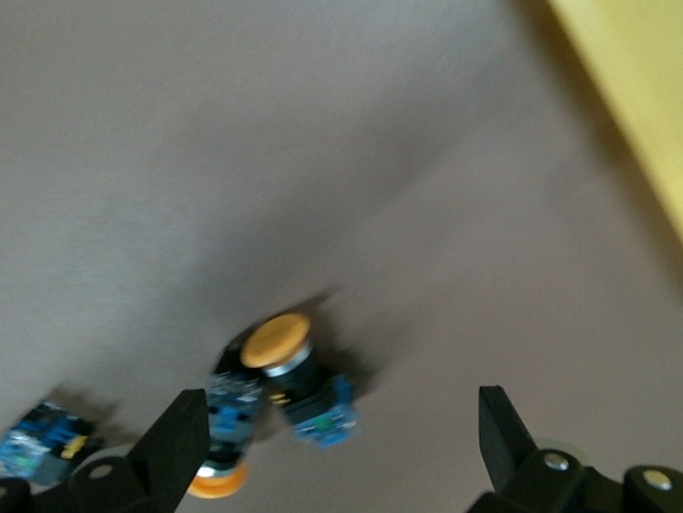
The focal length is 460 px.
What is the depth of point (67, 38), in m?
0.221
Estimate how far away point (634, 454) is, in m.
0.317
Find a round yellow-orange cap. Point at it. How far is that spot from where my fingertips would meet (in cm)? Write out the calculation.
Where the fingertips would meet: pixel (343, 396), depth ≈ 16.4 cm
Round yellow-orange cap: pixel (277, 341), depth ≈ 24.8 cm
Ahead = object depth − fingertip depth = 24.8 − 16.4 = 8.4 cm
Right of the fingertips ≈ -4.1 cm
Down from the fingertips ≈ 0.1 cm
Distance = √(ahead² + right² + down²) = √(8.4² + (-4.1)² + 0.1²) = 9.3 cm
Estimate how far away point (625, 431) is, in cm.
31.0
